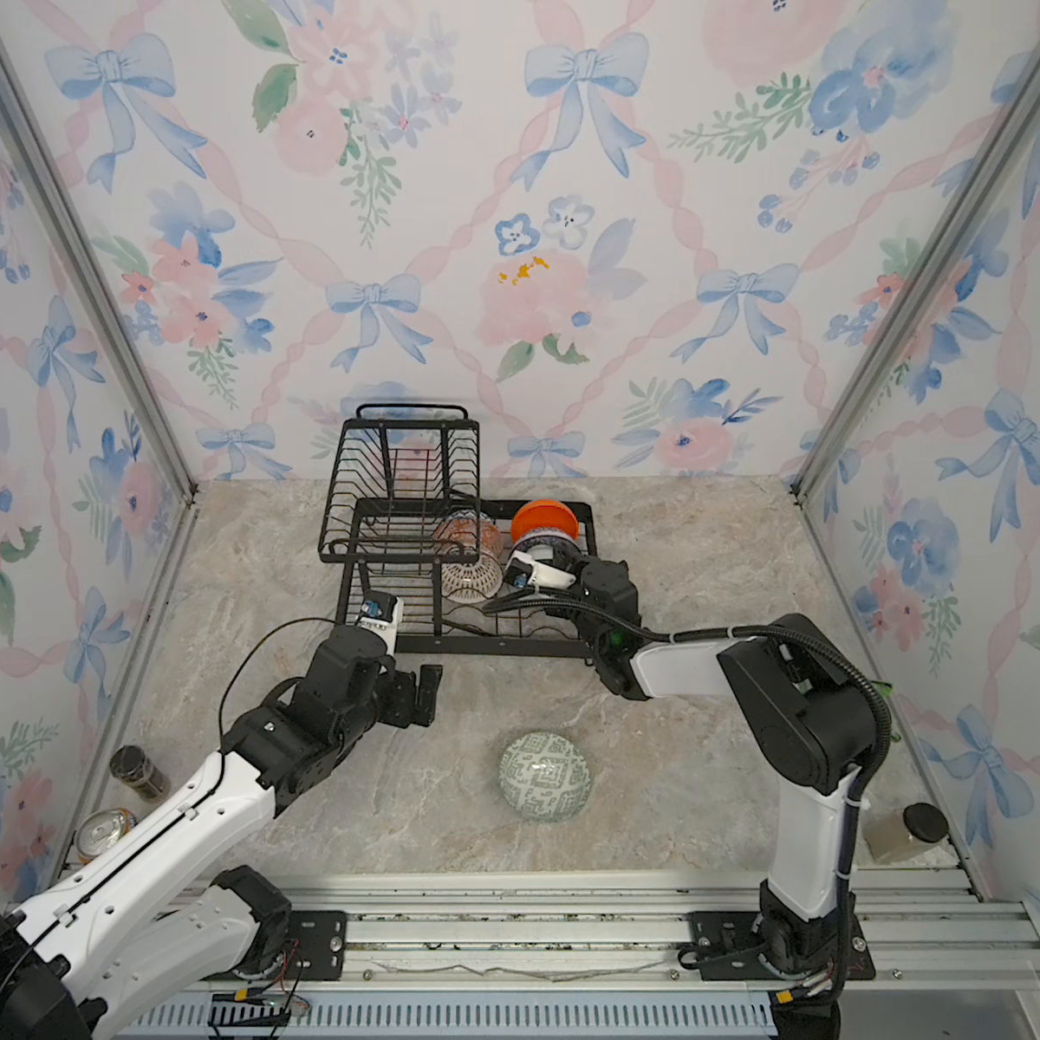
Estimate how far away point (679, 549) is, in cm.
114.3
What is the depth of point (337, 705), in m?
0.594
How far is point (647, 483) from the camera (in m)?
1.241
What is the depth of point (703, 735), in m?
0.921
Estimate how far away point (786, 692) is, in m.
0.543
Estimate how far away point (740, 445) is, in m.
1.202
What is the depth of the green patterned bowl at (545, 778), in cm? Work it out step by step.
Physical size ≈ 11.1 cm
Opposite edges: (514, 746), (576, 809)
Apparent size = √((576 - 514)² + (809 - 746)²) = 88 px
Focal length ≈ 650 px
Depth = focal length × physical size / apparent size = 650 × 11.1 / 88 = 82.0 cm
